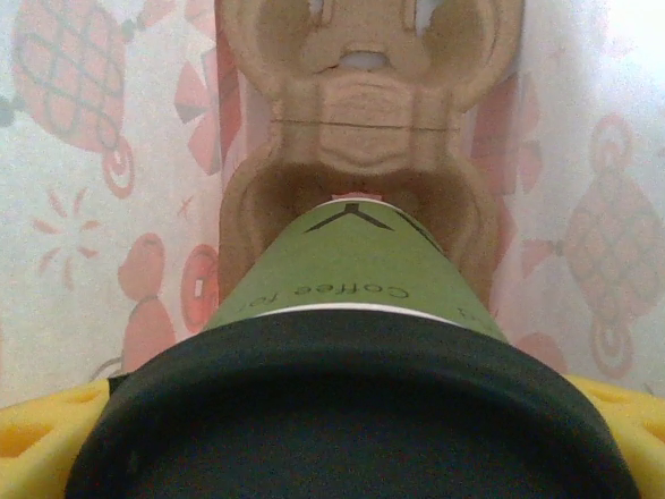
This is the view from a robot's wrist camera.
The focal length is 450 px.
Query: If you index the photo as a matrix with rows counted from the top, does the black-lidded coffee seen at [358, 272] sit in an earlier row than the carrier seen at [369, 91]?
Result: no
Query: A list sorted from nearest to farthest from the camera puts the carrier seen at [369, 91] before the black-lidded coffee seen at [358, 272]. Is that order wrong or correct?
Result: wrong
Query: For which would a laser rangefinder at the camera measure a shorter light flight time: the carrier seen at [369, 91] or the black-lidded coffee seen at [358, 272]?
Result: the black-lidded coffee
